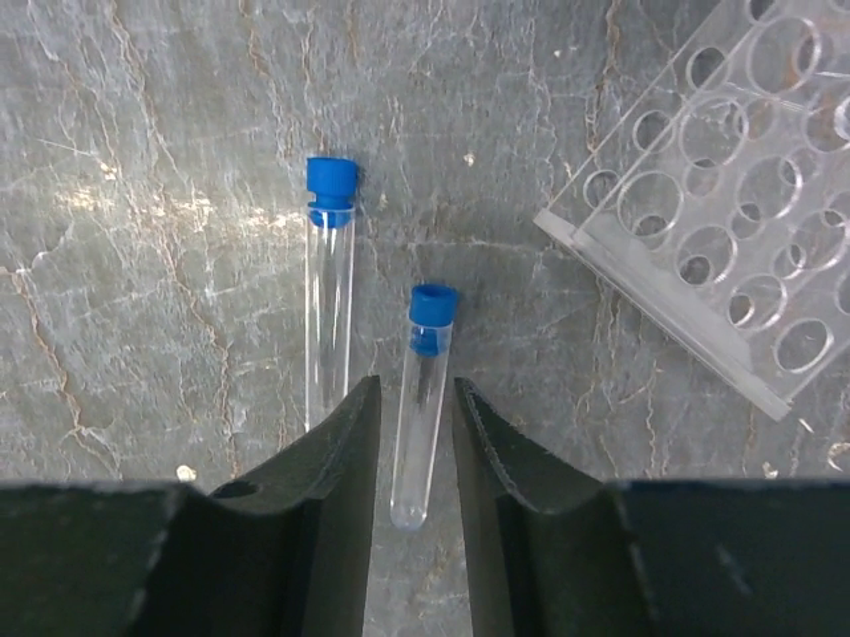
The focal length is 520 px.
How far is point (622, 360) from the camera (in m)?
0.164
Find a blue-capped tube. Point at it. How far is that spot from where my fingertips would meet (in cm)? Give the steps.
Where the fingertips would meet: pixel (415, 392), depth ≈ 14.9 cm
Blue-capped tube: pixel (434, 301), depth ≈ 14.2 cm
Forward = object depth - fingertip depth = 14.2 - 14.9 = -0.7 cm
Right of the fingertips ≈ 0.5 cm
Down from the fingertips ≈ -2.6 cm
Distance = √(forward² + right² + down²) = √((-0.7)² + 0.5² + (-2.6)²) = 2.7 cm
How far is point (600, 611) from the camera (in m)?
0.040
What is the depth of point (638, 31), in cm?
13.0
